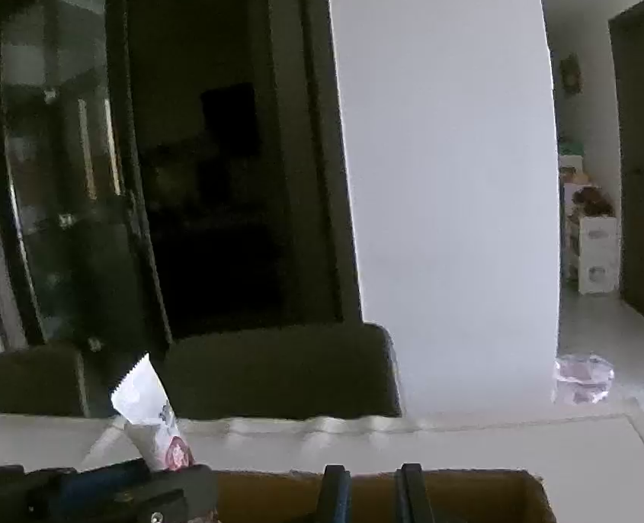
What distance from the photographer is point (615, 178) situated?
9.697 feet

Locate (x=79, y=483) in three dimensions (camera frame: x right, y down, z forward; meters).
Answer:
(-0.090, 0.074, 0.139)

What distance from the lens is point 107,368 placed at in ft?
5.803

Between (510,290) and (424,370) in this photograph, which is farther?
(424,370)

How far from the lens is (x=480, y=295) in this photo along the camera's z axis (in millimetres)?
1313

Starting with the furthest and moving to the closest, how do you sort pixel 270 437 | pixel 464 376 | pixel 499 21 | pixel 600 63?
pixel 600 63 → pixel 464 376 → pixel 499 21 → pixel 270 437

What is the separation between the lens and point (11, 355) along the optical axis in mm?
805

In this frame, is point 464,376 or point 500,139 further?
point 464,376

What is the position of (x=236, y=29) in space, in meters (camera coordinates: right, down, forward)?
(-0.304, -0.806, 1.463)

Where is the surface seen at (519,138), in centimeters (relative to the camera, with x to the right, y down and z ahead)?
(53.1, -36.1, 119.8)

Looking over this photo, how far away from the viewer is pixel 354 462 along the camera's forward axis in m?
0.516

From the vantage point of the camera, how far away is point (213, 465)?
545 millimetres

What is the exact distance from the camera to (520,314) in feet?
4.276

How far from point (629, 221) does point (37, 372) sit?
3413 millimetres

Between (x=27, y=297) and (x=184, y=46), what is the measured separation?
1.182 metres

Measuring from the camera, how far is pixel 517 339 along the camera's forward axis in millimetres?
1322

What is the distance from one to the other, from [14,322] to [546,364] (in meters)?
2.090

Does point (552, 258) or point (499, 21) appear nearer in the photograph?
point (499, 21)

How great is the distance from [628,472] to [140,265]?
157.6 centimetres

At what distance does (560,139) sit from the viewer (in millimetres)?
3664

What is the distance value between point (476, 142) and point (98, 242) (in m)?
1.346

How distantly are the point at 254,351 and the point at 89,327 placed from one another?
4.446 feet

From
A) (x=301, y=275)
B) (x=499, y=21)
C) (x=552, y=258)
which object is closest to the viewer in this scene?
(x=499, y=21)
